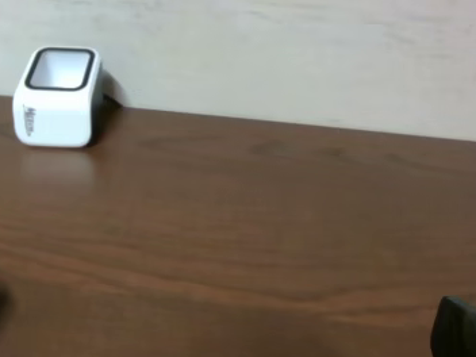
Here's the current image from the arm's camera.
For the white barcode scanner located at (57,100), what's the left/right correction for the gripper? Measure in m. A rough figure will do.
0.17 metres left
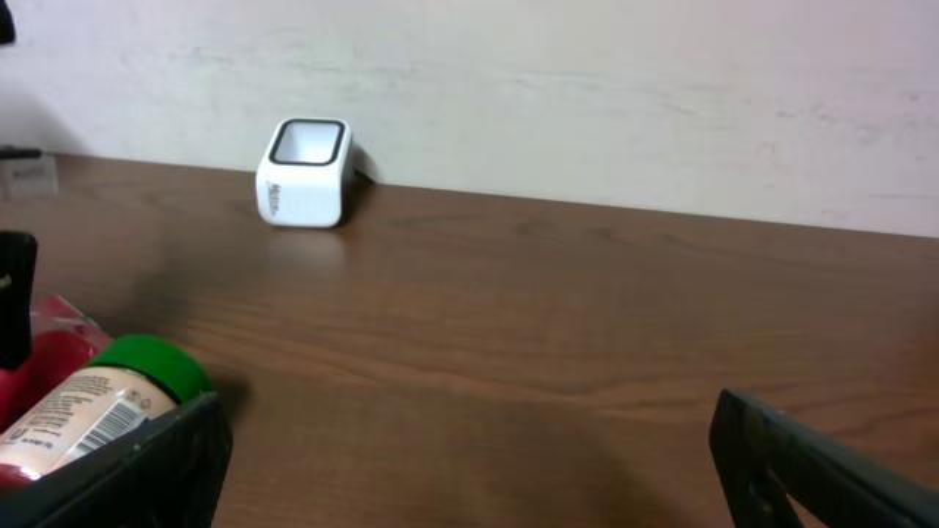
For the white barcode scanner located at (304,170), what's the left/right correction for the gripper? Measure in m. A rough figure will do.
0.17 metres left
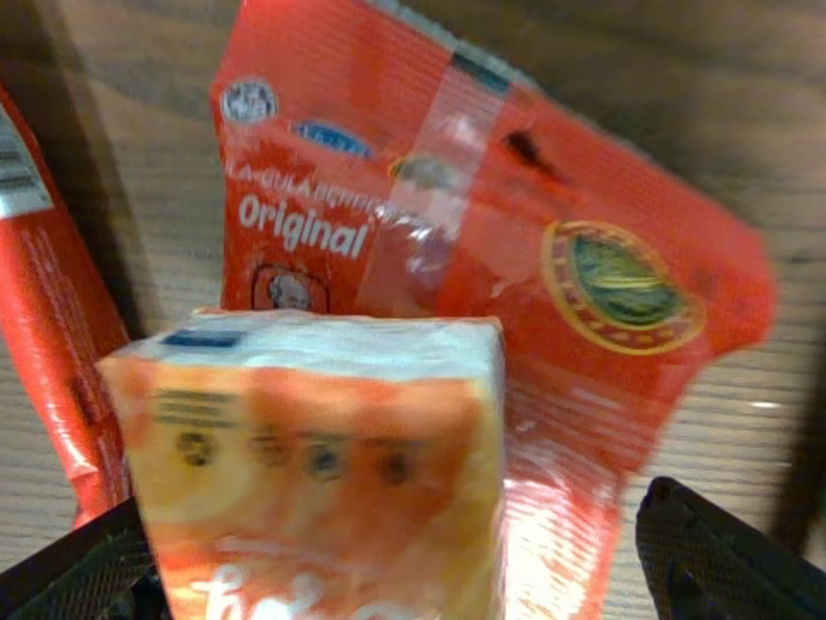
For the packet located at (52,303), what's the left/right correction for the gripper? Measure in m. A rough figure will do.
0.07 metres left
